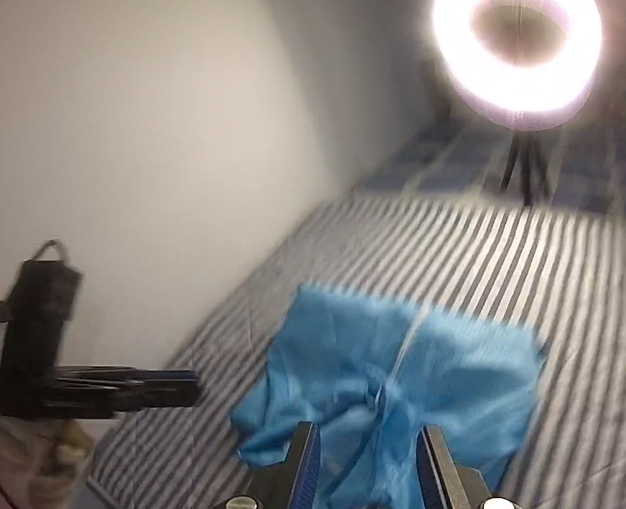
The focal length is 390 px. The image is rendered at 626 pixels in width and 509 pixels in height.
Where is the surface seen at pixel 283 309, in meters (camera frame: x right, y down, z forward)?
(-0.046, 0.085, 0.601)

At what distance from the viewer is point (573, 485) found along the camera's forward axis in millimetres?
258

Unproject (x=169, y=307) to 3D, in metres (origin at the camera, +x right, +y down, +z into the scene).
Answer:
(-0.224, 0.075, 0.570)

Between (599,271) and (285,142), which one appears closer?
(599,271)

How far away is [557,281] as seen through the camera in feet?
1.472

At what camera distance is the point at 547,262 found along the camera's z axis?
0.481 m

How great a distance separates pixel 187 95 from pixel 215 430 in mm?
488

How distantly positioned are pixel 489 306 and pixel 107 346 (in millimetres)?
533

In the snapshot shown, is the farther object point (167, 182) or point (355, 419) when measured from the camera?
point (167, 182)

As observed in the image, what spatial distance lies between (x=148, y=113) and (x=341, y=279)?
39.6cm

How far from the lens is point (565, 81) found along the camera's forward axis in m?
0.459

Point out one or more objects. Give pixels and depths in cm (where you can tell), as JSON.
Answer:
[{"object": "wall", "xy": [105, 111], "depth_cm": 45.2}, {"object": "ring light", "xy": [516, 37]}]

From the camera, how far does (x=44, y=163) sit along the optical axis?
0.395 m

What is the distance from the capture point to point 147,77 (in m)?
0.489

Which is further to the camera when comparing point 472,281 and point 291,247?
point 291,247

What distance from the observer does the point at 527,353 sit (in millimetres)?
375

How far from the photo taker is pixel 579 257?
463 mm

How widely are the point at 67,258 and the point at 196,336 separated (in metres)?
0.262
